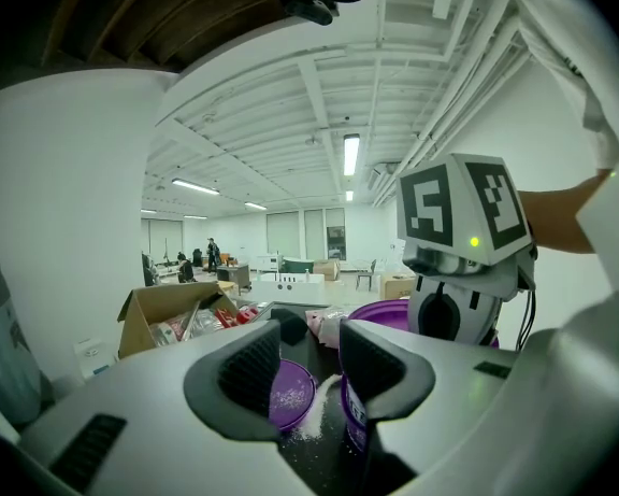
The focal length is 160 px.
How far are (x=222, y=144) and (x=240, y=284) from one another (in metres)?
3.20

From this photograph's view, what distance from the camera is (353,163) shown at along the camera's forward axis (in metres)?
2.26

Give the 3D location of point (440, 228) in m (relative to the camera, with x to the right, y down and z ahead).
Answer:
(0.086, -0.012, 0.090)

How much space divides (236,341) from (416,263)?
13.7cm

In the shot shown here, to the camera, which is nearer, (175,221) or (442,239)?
(442,239)

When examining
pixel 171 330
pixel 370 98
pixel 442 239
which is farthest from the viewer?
pixel 370 98

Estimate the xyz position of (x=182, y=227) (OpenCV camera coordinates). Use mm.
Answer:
(-4006, -606, 4313)

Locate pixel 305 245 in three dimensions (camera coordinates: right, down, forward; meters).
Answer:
(-0.112, -0.062, 4.864)

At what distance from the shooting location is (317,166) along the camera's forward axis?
3.08 m

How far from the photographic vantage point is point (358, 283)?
4.37 m

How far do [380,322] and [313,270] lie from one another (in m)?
4.74

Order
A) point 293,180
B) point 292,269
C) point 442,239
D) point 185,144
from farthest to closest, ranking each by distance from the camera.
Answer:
point 292,269 → point 293,180 → point 185,144 → point 442,239

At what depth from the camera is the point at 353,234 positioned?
15.570 feet

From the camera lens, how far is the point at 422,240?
111mm

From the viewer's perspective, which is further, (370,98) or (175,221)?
(175,221)

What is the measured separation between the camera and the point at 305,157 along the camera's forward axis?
2.71 meters

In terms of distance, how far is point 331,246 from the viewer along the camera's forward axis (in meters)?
4.84

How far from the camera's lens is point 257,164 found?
288.7cm

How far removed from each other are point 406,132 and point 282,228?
12.794 feet

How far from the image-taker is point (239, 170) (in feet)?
9.32

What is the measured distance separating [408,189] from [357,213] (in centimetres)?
487.8

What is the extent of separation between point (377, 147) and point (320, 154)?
3.266ft

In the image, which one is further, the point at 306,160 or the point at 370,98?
the point at 306,160
